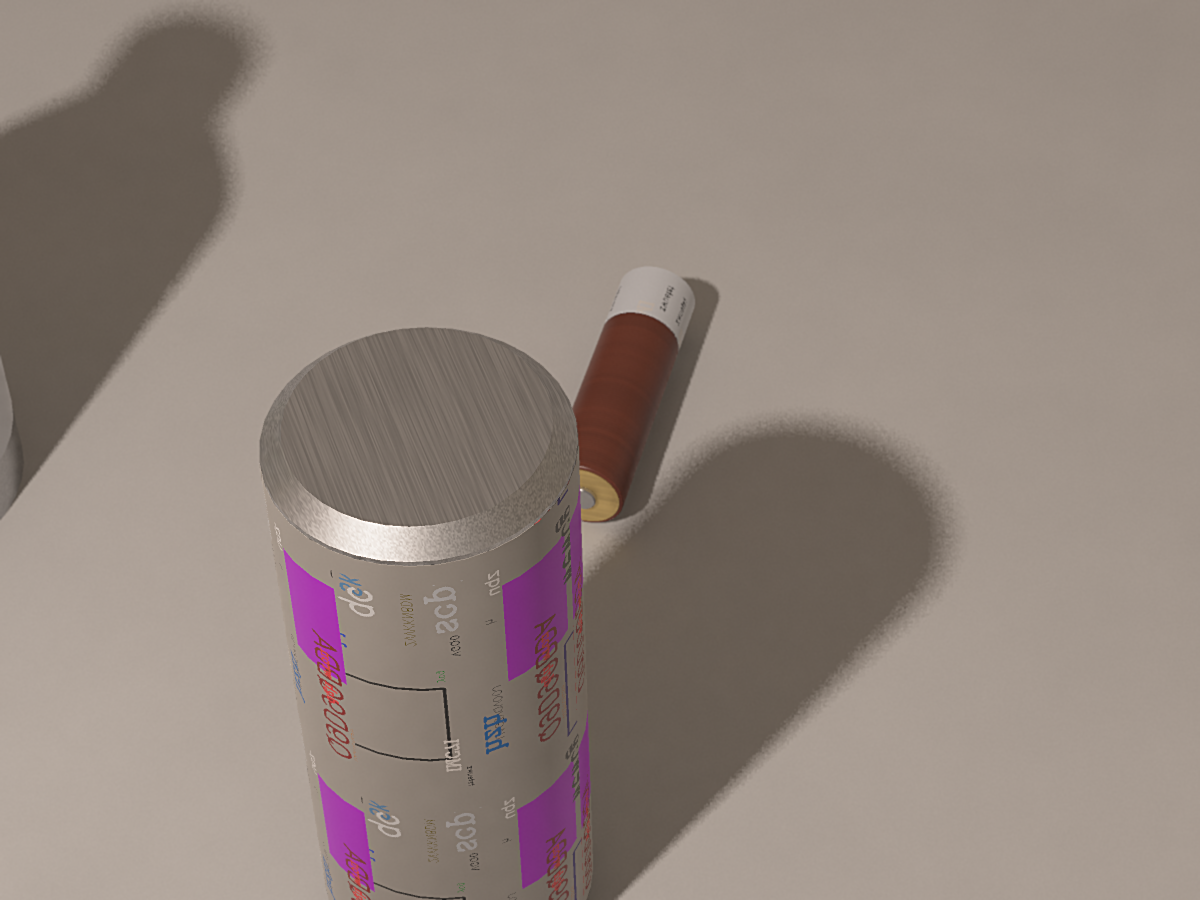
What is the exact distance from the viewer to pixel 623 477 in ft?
2.055

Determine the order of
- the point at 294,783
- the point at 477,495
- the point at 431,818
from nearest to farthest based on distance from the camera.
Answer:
the point at 477,495, the point at 431,818, the point at 294,783

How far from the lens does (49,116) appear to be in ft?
2.398

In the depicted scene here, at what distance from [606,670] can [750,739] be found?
3.5 centimetres

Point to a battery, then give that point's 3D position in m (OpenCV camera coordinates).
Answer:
(627,384), at (0.006, -0.015, 0.639)

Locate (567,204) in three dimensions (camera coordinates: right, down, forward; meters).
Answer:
(-0.008, -0.060, 0.705)

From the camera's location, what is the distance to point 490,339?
0.487 m

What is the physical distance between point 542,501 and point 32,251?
0.272 metres

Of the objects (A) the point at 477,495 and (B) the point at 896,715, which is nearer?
(A) the point at 477,495

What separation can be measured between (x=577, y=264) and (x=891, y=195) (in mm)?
81

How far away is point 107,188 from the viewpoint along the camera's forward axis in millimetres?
712

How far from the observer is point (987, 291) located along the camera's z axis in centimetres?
68.2

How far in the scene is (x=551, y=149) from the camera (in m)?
0.719

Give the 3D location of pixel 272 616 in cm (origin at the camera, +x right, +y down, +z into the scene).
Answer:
(-7.1, 3.6, 61.8)

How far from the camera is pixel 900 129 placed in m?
0.722

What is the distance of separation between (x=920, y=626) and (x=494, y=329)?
131mm

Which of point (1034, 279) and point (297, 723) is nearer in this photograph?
point (297, 723)

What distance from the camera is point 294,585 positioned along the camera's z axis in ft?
1.570
